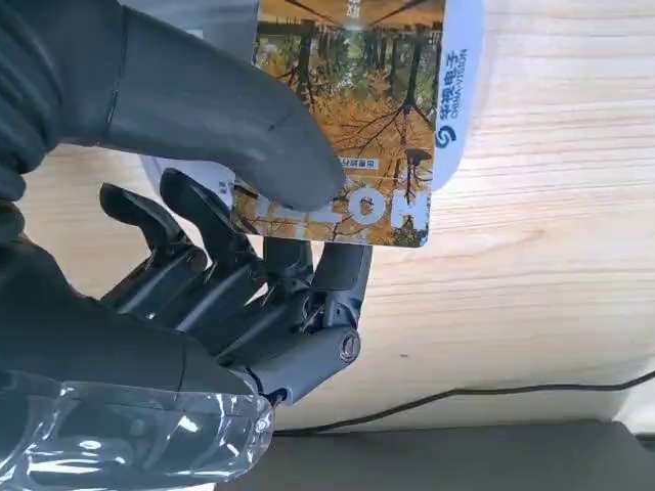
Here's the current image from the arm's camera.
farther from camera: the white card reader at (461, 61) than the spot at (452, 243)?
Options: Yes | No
No

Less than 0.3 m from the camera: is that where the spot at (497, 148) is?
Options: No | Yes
Yes

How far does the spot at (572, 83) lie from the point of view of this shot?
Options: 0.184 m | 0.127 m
0.184 m

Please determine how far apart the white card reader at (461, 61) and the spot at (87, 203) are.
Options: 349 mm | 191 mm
191 mm

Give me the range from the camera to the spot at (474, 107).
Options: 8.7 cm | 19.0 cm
19.0 cm

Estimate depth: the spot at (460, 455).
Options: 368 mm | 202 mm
368 mm

